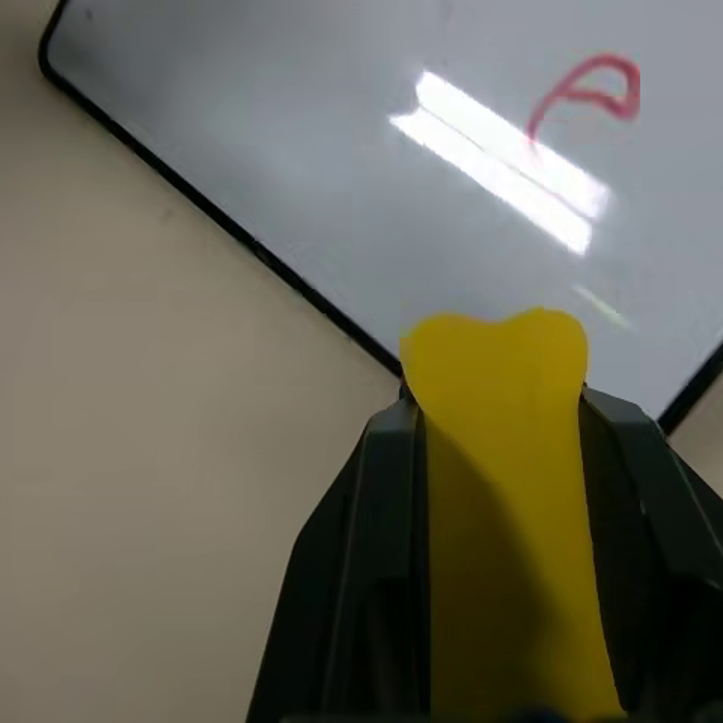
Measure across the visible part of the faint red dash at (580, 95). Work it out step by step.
True size ≈ 2.7 cm
Edge pixels: (537, 106), (639, 81)
Size in pixels = sqrt((639 - 537)^2 + (106 - 81)^2) = 105 px
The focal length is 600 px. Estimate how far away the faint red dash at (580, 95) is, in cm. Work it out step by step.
Distance from the camera = focal length * true size / size in pixels = 600 * 2.7 / 105 = 15.4 cm
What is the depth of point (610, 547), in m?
0.076
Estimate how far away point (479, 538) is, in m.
0.084
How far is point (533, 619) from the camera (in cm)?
8.1
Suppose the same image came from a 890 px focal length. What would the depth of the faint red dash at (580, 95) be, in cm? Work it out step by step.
Distance from the camera = focal length * true size / size in pixels = 890 * 2.7 / 105 = 22.9 cm
